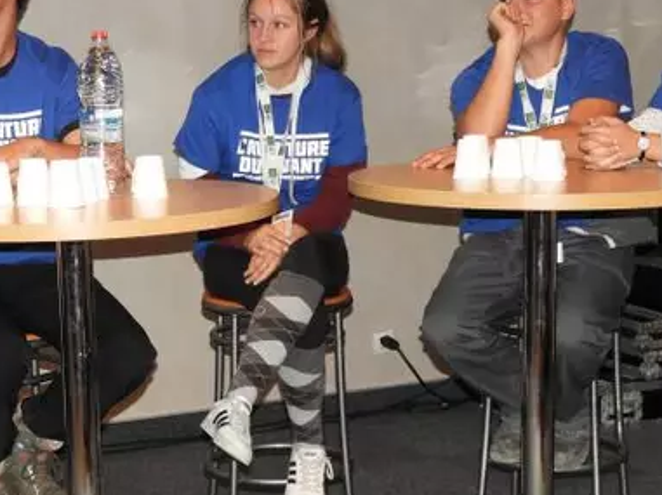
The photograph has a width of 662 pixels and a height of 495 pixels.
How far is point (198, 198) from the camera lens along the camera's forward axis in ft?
8.19

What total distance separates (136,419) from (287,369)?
1.18 m

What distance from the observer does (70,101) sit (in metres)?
3.27

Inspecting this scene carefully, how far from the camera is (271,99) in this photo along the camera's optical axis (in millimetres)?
3530

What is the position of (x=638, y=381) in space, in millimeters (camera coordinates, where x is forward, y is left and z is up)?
(4626, -896, -391)

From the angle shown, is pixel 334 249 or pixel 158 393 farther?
pixel 158 393

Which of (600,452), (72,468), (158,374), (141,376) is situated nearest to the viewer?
(72,468)

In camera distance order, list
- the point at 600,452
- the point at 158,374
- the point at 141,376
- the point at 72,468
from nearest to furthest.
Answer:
the point at 72,468 → the point at 141,376 → the point at 600,452 → the point at 158,374

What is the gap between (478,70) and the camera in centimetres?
362

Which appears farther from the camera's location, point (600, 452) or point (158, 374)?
point (158, 374)

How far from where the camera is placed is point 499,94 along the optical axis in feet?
11.2

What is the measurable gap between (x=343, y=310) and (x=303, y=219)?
220mm

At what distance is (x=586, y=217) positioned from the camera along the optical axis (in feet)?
11.4

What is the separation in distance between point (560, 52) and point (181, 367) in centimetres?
150

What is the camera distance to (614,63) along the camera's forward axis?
358cm

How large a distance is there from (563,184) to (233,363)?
1056 millimetres

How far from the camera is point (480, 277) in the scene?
3.46 m

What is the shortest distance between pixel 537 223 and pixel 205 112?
3.49ft

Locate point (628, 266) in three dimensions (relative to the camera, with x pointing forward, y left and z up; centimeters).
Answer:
(349, -65, -4)

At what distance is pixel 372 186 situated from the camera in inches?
104

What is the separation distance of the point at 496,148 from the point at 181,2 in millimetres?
1788

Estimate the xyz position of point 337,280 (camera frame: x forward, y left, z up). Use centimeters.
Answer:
(332, -1, -7)

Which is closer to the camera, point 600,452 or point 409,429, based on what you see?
point 600,452
